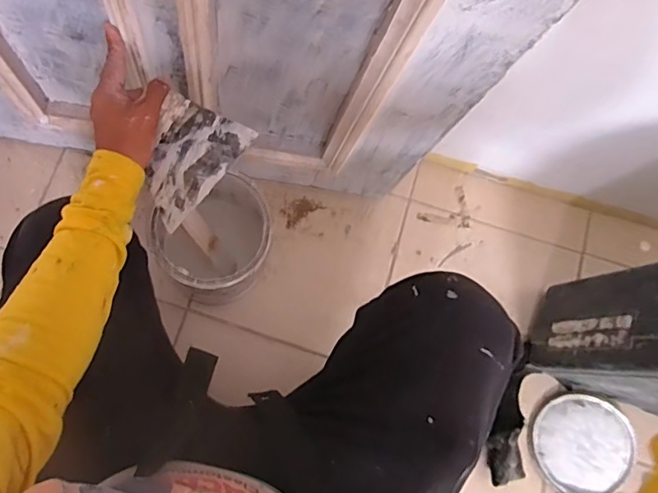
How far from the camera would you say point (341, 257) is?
87.9 cm

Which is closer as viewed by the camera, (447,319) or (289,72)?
(447,319)

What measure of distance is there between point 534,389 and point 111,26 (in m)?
0.84

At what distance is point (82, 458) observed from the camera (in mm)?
421

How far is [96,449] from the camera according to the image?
16.91 inches

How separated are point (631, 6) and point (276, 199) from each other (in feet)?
1.77

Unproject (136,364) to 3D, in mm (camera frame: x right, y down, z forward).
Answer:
(-200, 123, 485)

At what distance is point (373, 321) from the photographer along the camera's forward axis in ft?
1.80

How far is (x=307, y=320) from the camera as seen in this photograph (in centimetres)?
86.9

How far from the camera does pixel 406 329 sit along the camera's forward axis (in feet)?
1.69

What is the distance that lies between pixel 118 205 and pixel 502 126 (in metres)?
0.61

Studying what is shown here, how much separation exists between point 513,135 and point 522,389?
0.42 metres

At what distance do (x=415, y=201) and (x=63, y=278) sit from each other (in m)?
0.67

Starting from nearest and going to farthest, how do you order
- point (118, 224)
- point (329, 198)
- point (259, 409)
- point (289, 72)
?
point (118, 224) < point (259, 409) < point (289, 72) < point (329, 198)

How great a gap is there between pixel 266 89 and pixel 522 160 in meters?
0.48

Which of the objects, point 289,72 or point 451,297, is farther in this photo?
point 289,72

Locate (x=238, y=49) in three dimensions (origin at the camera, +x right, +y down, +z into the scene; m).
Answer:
(-0.102, -0.221, 0.541)

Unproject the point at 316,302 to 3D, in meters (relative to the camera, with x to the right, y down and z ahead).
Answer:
(-0.027, 0.098, 0.872)

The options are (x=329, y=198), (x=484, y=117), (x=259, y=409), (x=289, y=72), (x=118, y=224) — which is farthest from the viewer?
(x=329, y=198)

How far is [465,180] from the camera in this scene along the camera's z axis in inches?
37.77

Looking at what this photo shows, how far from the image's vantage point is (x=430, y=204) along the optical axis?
37.12 inches

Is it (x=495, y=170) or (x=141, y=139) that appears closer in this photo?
(x=141, y=139)

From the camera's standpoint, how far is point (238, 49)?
1.775 feet
